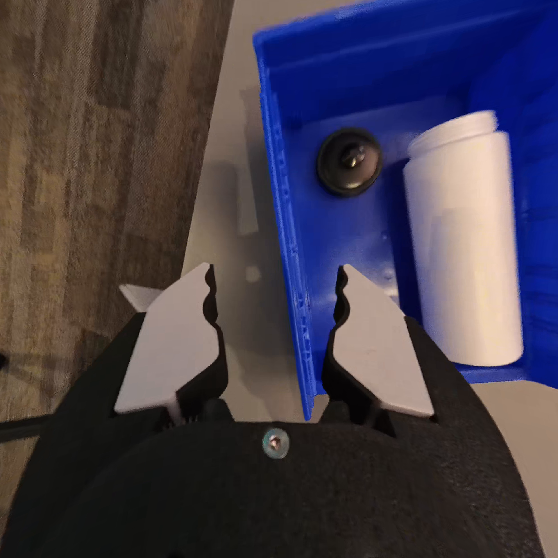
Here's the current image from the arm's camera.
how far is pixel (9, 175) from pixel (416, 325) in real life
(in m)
1.670
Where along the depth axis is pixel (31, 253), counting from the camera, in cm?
109.7
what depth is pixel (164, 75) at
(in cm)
93.9
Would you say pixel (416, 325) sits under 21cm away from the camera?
yes
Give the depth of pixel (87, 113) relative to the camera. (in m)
0.990
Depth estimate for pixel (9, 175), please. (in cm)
105.9
